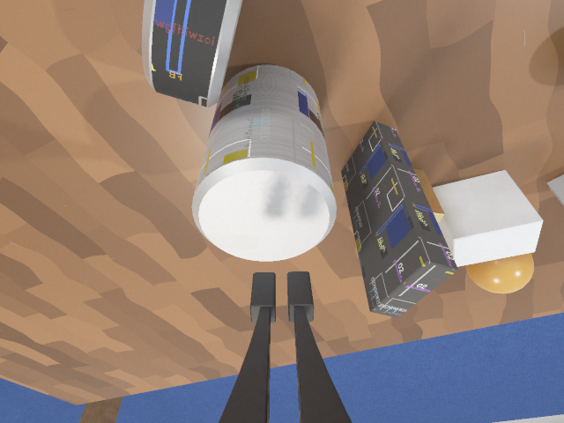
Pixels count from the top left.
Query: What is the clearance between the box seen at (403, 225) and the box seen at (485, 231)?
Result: 6.3 centimeters.
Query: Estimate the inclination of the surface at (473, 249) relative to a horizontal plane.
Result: 0 deg.
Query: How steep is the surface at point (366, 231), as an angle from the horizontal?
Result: 90 deg.
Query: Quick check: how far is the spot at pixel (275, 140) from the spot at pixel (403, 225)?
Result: 8.6 centimeters.
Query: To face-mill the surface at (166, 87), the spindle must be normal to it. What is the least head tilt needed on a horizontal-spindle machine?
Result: 51 deg.
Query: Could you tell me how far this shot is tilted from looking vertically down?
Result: 45 deg.
